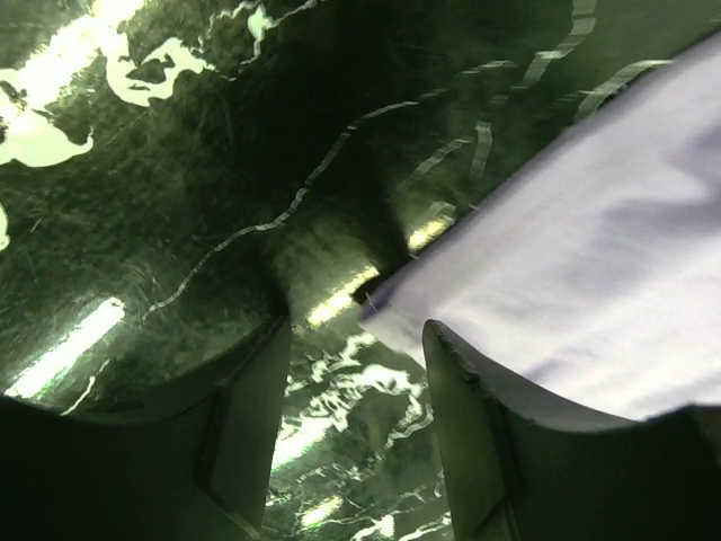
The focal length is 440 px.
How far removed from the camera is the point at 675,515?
0.113ft

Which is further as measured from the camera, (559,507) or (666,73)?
(666,73)

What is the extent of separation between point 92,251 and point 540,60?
0.134 metres

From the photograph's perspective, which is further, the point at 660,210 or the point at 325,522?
the point at 325,522

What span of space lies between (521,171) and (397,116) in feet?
0.146

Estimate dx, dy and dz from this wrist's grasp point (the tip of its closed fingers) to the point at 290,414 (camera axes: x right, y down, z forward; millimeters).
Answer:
(-28, 38, 31)

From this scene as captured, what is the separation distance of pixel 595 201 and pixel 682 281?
0.219 ft

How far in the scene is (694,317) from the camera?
19.2 cm

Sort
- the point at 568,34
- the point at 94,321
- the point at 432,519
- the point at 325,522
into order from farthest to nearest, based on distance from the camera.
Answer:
the point at 432,519 > the point at 325,522 > the point at 94,321 > the point at 568,34

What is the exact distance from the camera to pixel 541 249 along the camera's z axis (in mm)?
154

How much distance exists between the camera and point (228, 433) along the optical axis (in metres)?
0.085

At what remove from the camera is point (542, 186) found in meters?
0.139

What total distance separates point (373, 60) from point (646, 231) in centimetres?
11.8

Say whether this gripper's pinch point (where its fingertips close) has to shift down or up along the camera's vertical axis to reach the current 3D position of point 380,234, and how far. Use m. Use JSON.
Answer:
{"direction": "up", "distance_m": 0.032}

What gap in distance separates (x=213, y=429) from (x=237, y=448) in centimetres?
1.5

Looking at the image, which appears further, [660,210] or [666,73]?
[660,210]

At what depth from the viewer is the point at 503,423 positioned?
69 millimetres

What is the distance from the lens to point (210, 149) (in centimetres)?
11.3

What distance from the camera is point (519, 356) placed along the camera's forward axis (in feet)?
0.606

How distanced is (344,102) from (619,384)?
0.626 feet

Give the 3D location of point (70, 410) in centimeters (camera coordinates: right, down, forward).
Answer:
(-10.6, 4.9, 15.7)

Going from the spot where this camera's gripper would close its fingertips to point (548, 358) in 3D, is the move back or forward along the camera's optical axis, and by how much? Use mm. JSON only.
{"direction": "forward", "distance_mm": 40}

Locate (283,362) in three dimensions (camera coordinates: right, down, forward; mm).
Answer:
(-24, 27, 135)

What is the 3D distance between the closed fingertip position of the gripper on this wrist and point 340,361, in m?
0.024

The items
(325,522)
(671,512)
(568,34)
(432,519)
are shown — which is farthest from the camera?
(432,519)

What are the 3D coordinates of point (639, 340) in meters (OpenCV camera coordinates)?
(0.124, 0.030, 0.195)

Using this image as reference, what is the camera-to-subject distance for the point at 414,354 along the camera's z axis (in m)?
0.172
